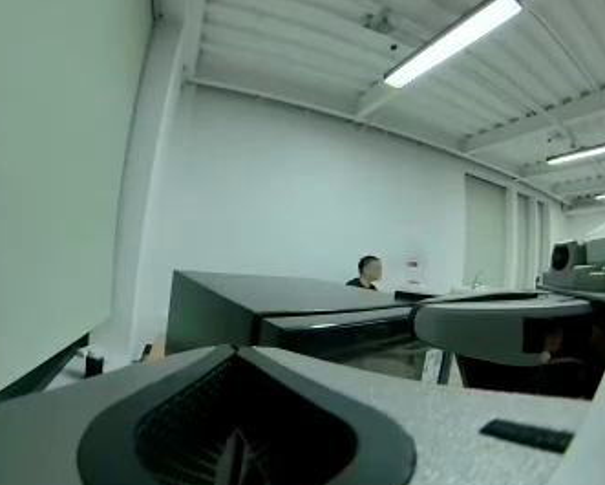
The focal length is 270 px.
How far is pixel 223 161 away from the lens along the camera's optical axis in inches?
99.13

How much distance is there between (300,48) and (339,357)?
260.4 cm

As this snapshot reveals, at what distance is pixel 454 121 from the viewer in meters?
3.31

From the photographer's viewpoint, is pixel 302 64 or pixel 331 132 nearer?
pixel 302 64

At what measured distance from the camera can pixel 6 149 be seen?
14.95 inches

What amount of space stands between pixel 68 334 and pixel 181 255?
158.8cm

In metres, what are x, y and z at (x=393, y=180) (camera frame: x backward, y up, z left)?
(-3.384, 0.744, -1.143)

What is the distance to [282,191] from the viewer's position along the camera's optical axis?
2.78 meters

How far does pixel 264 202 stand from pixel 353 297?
2366 mm

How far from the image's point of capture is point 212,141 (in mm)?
2469

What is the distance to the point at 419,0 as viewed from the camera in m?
1.49

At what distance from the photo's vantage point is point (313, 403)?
2.68 inches

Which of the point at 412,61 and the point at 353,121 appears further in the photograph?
the point at 353,121

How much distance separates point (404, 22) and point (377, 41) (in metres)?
0.31

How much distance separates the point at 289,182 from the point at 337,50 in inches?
52.78

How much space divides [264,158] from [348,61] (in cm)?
124.3

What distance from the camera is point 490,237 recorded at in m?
4.26

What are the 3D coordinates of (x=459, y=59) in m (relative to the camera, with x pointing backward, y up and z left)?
(-2.129, 1.585, -1.512)

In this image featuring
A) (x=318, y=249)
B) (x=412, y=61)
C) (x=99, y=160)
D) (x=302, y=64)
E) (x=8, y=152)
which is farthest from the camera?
(x=318, y=249)

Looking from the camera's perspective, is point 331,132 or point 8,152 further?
point 331,132

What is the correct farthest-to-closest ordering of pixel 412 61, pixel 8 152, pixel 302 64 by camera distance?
pixel 302 64 > pixel 412 61 > pixel 8 152

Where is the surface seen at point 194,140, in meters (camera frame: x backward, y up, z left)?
(-2.392, 0.989, 1.015)

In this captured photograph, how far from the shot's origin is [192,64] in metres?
2.08
